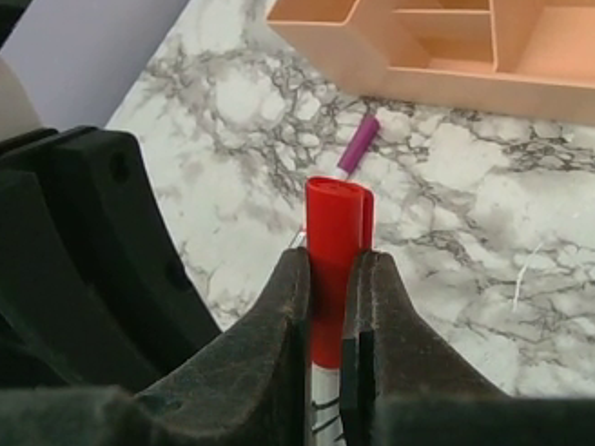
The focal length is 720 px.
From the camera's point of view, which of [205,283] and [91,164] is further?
[205,283]

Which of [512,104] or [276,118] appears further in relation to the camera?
[276,118]

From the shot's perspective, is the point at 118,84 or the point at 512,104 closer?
the point at 512,104

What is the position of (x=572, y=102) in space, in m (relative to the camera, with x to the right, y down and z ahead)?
(0.145, -0.064, 0.362)

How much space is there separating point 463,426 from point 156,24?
81.4cm

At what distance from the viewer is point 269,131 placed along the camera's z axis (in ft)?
1.878

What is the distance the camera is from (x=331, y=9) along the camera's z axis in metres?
0.497

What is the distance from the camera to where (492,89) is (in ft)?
1.302

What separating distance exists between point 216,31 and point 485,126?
36.4cm

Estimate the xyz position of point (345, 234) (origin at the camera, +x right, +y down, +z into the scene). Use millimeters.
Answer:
(9, 2, 138)

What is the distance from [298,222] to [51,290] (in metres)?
0.340

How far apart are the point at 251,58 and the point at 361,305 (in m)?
0.559

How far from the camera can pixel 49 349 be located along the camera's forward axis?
163 mm

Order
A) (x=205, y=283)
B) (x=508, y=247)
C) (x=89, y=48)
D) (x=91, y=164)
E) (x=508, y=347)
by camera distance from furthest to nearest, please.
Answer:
(x=89, y=48) > (x=205, y=283) > (x=508, y=247) > (x=508, y=347) > (x=91, y=164)

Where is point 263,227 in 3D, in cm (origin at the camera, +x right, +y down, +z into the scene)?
(-2.3, 0.3, 52.4)

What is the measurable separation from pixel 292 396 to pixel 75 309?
0.347 ft

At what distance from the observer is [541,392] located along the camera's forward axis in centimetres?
33.4

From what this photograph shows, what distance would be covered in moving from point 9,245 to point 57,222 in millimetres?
26

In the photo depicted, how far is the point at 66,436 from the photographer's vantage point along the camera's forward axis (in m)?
0.035

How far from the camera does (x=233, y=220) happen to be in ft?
1.811

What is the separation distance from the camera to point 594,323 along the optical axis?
33.1 cm

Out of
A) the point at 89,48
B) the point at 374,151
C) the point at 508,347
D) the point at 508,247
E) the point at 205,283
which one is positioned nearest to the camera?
the point at 508,347

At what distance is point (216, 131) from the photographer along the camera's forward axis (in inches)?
24.53
